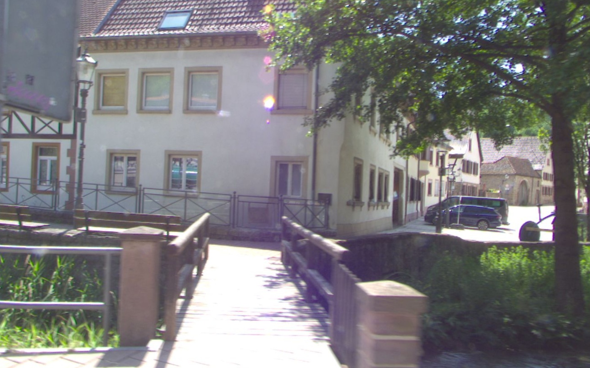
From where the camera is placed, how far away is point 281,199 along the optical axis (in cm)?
1472

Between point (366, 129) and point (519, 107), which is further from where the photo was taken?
point (366, 129)

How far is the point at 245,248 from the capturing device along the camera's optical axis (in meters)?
10.6

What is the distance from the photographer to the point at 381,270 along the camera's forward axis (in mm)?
12392

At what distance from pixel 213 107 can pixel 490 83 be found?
8942 millimetres

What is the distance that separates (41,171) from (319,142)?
36.1 ft

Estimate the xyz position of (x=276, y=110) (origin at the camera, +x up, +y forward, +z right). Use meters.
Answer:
(2.38, 14.96, -0.65)

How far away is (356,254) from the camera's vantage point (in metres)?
11.1

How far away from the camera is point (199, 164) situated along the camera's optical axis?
15.3 m

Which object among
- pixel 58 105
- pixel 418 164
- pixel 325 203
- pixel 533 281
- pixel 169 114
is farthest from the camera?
pixel 418 164

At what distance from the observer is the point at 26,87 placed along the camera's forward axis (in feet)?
11.5

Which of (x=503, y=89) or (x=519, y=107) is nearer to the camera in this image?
(x=503, y=89)

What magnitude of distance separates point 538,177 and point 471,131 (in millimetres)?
68512

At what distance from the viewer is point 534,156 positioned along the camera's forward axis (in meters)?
78.6

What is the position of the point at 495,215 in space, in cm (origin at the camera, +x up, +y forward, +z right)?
(-189, 2849, 1235)

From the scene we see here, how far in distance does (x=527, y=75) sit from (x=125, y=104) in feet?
44.6

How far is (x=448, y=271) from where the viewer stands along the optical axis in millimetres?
11505

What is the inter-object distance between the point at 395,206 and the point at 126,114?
16853 millimetres

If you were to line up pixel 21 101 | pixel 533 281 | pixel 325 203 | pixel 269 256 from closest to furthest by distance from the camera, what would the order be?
1. pixel 21 101
2. pixel 269 256
3. pixel 533 281
4. pixel 325 203

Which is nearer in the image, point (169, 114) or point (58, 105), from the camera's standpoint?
point (58, 105)

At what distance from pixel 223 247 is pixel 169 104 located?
7.27 metres

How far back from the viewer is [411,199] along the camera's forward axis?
1274 inches

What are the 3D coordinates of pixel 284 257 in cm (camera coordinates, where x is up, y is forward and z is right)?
(-141, 889, -23)
